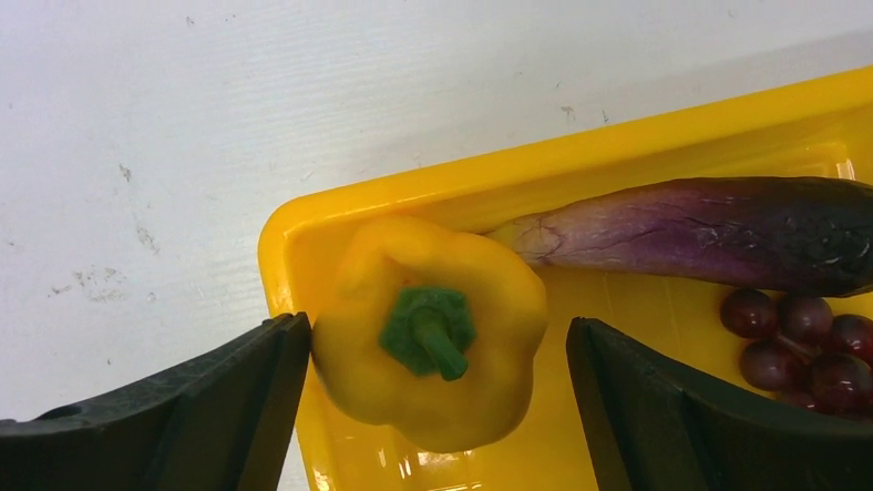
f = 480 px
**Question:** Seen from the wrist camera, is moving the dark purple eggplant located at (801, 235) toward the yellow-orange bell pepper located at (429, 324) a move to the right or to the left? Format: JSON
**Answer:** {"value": "left"}

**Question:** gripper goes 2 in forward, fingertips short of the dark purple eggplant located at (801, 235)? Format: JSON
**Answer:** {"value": false}

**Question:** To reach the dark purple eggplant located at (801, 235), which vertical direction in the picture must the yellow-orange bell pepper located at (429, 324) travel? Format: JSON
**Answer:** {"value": "up"}

